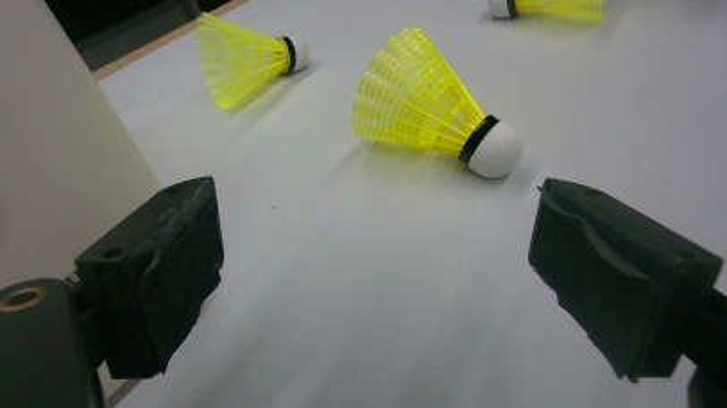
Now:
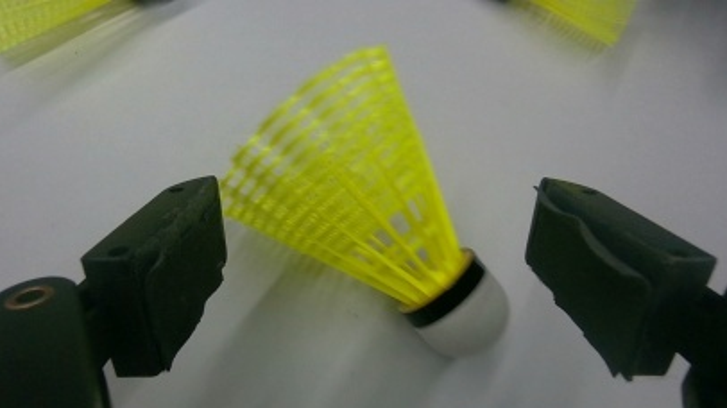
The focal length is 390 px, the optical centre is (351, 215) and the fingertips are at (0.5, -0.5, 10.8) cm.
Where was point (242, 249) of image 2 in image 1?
[363, 168]
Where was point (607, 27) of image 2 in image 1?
[594, 12]
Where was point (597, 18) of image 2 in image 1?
[588, 5]
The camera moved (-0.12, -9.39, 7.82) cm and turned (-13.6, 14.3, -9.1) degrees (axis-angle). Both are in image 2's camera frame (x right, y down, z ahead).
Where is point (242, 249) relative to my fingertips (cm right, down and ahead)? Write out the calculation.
Match in image 1: (363, 168)
Lens distortion: small
Without the rotation = (363, 168) rotated by (13.6, -14.3, 9.1) degrees = (278, 62)
Shift in y = 62 - 249 = -187 px
Pixels from centre = 62 - 215 = -153 px
Depth = (focal length × move down - pixels from centre × move ahead) / shift = (390 × (-9.39) - (-153) × 7.82) / (-187) = (-3662.1 - (-1196.46)) / (-187) = -2465.64 / (-187) = 13.2 cm
Right of the camera = (x - centre x) × depth / focal length = (242 - 351) × 13.2 / 390 = -3.7 cm
Down from the camera = (y - centre y) × depth / focal length = (249 - 215) × 13.2 / 390 = 1.2 cm
Offset = (right, down, depth) - fingertips = (-3.7, 1.2, 13.2) - (0.5, -0.5, 10.8) = (-4.2, 1.7, 2.4) cm
Between the fingers? no
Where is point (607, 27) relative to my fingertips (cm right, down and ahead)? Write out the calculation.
Match in image 1: (594, 12)
Lens distortion: small
Without the rotation = (594, 12) rotated by (13.6, -14.3, 9.1) degrees = (534, -49)
Shift in y = -49 - 27 = -76 px
Pixels from centre = -49 - 215 = -264 px
Depth = (focal length × move down - pixels from centre × move ahead) / shift = (390 × (-9.39) - (-264) × 7.82) / (-76) = (-3662.1 - (-2064.48)) / (-76) = -1597.62 / (-76) = 21.0 cm
Right of the camera ≈ 14.0 cm
Down from the camera ≈ -10.3 cm
Offset = (right, down, depth) - fingertips = (14.0, -10.3, 21.0) - (0.5, -0.5, 10.8) = (13.5, -9.8, 10.2) cm
Between the fingers? no
